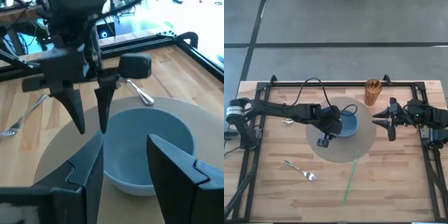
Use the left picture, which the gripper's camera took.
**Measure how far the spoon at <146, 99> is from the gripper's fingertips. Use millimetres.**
About 381 millimetres.

